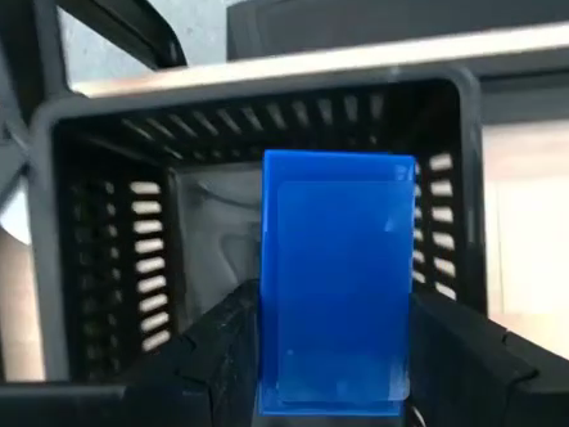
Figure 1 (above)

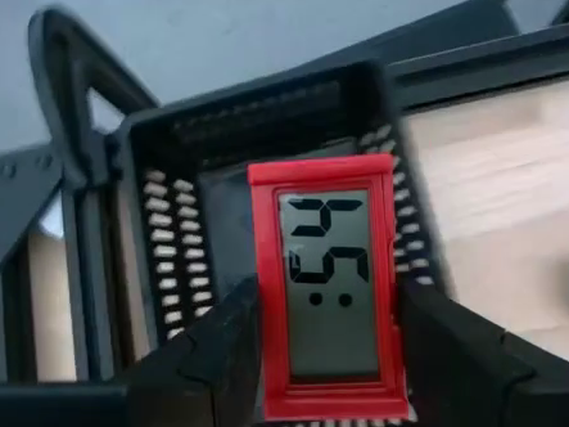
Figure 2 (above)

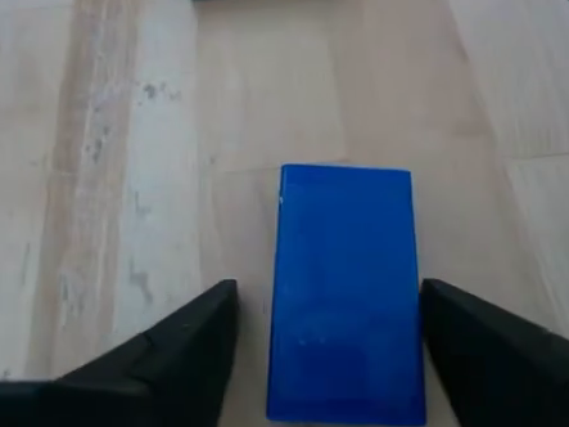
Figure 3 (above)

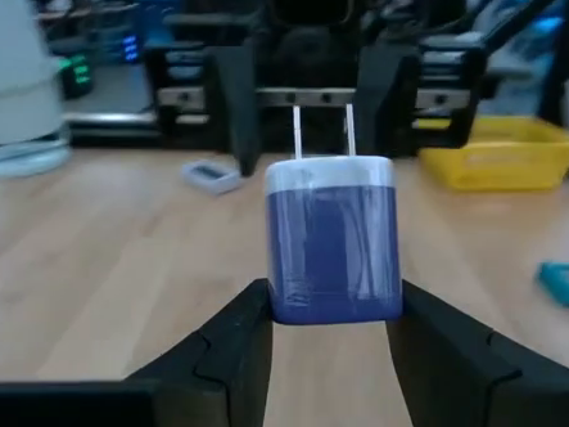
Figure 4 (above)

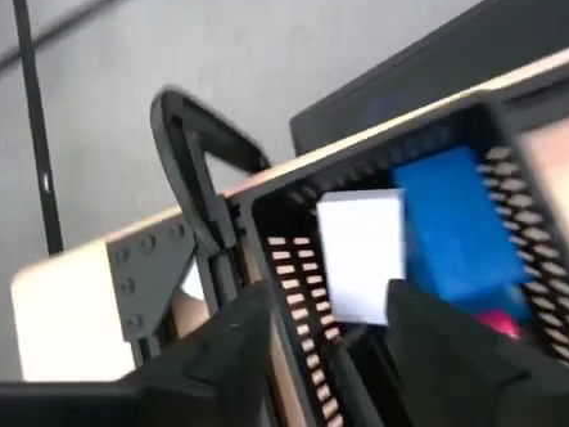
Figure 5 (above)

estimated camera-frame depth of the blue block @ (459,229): 6.5 inches
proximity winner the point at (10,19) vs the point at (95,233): the point at (95,233)
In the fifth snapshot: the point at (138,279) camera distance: 9.1 inches
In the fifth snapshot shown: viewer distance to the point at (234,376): 2.6 inches
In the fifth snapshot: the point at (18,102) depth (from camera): 61.0 inches
